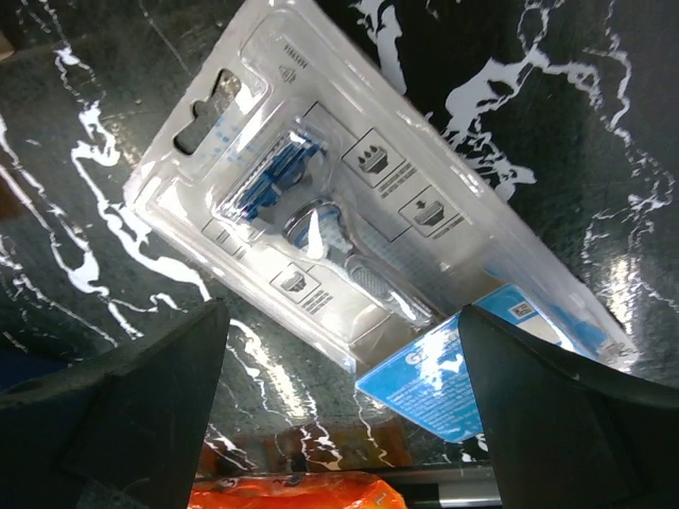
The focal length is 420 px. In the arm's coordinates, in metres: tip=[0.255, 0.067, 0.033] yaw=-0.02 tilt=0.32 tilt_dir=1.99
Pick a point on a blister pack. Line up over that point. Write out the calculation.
Blister pack: pixel (291, 174)
Spot straight below the gripper: (345, 283)
Offset right in the image ≈ -0.017 m
Offset up in the image ≈ 0.046 m
Image right, in the arm's axes = (cos(yaw), sin(yaw)) = (cos(-0.02), sin(-0.02)) = (1.000, -0.020)
Image up, in the arm's axes = (-sin(yaw), cos(yaw)) = (0.020, 1.000)
Move = offset right * image right + offset up * image up = -0.017 * (1.000, -0.020) + 0.046 * (0.020, 1.000) = (-0.016, 0.046) m
Target = tip + move = (0.255, 0.067) + (-0.016, 0.046) = (0.239, 0.113) m
Length of the move = sqrt((-0.016)^2 + 0.046^2) = 0.049 m
Lined up before moving (within 0.02 m)? 0.049 >= 0.02, so no
